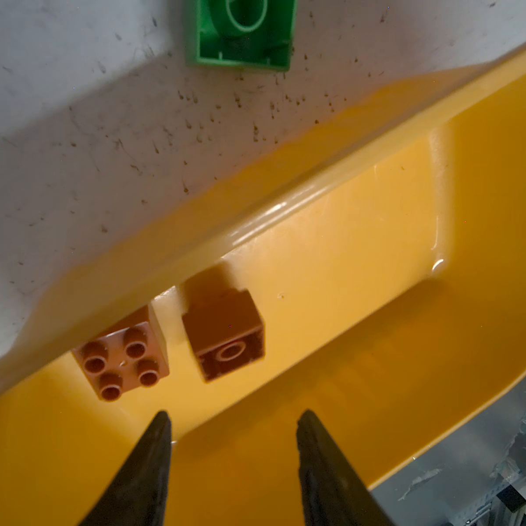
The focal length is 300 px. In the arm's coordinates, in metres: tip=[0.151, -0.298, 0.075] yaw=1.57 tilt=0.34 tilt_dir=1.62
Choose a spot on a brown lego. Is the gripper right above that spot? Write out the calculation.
Brown lego: at (122, 360)
Spot straight below the gripper: (199, 341)
Gap right in the image ~ -0.032 m
Gap up in the image ~ -0.004 m
Image right, in the arm's axes = (cos(yaw), sin(yaw)) = (cos(1.57), sin(1.57)) = (0.001, 1.000)
Image up, in the arm's axes = (-sin(yaw), cos(yaw)) = (-1.000, 0.001)
Move = gap right * image right + gap up * image up = -0.032 * (0.001, 1.000) + (-0.004) * (-1.000, 0.001) = (0.004, -0.032) m
Goal = tip + move = (0.151, -0.298) + (0.004, -0.032) = (0.155, -0.330) m
Length of the move = sqrt(0.004**2 + (-0.032)**2) = 0.032 m
Lined up (within 0.02 m)? 0.032 >= 0.02, so no
